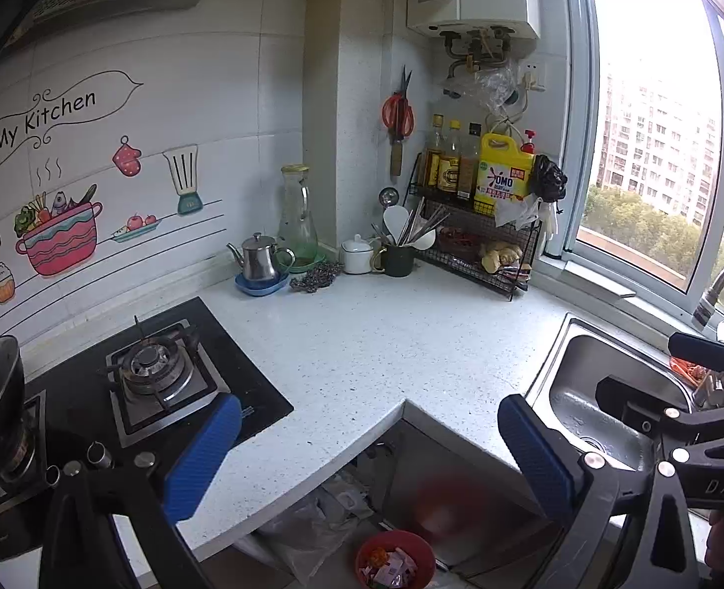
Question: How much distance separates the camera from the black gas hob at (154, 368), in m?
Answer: 0.398

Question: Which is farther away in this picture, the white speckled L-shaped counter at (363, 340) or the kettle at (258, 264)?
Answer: kettle

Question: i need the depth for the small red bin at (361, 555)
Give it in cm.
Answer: 64.4

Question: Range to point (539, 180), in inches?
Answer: 22.4

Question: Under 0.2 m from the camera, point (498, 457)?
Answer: no

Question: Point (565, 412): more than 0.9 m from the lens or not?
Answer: no

